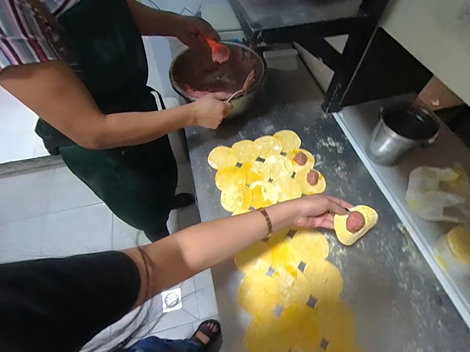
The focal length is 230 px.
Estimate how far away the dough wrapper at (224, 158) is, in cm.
68.9
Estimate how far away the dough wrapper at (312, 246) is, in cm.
55.2
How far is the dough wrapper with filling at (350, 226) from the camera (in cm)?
44.5
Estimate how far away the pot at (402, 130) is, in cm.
64.2
